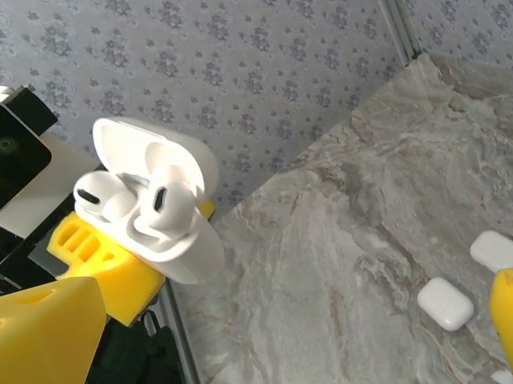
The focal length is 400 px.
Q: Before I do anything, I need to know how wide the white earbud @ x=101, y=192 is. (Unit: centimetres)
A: roughly 2.0 centimetres
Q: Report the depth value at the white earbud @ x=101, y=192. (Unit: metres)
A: roughly 0.138 metres
